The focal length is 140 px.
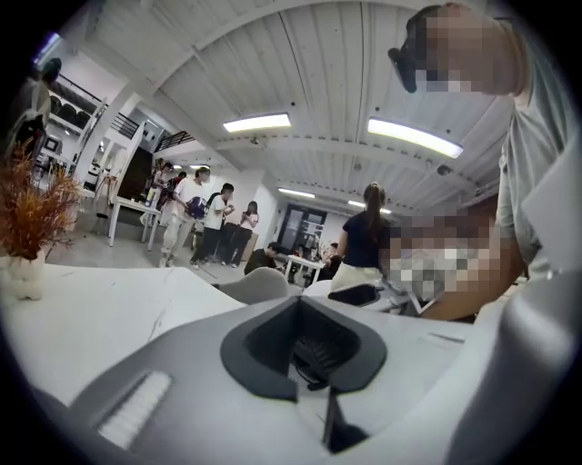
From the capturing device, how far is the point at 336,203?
170.93 inches

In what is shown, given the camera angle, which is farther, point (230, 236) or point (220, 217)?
point (230, 236)

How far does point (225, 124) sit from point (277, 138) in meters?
1.03

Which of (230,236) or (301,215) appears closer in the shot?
(230,236)

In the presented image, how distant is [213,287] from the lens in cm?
45.9

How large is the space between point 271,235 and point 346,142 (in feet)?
11.77

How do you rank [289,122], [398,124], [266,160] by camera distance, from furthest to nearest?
[266,160]
[289,122]
[398,124]

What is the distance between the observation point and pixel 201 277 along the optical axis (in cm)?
188.9

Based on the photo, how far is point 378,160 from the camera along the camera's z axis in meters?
1.96

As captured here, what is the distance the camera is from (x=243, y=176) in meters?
3.95

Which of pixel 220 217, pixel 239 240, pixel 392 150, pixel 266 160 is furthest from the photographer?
pixel 266 160

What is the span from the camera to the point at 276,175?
4223 mm

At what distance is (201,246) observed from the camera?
2.28 meters

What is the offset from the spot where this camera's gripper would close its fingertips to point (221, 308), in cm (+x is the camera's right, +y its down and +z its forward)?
(-23.3, 19.1, 25.1)

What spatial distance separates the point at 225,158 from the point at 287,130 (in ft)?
7.29

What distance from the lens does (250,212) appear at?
3073mm

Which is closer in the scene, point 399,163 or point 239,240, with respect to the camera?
point 399,163

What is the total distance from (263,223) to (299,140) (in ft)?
9.40

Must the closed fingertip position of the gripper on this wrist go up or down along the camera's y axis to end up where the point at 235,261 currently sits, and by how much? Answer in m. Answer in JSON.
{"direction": "down", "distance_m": 0.674}

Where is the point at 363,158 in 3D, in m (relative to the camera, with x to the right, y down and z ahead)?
(1.315, -1.367, 2.311)

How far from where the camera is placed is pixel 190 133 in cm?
232.0

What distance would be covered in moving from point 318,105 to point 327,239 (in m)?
3.63

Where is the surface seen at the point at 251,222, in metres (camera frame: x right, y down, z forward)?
(-0.991, -0.150, 3.071)

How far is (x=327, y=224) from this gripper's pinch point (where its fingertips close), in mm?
4510

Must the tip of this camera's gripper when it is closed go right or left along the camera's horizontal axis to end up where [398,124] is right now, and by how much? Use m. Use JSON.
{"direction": "right", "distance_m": 1.113}

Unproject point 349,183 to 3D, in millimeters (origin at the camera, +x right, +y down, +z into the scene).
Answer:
(1455, -1211, 3405)

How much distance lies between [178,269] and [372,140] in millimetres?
2710
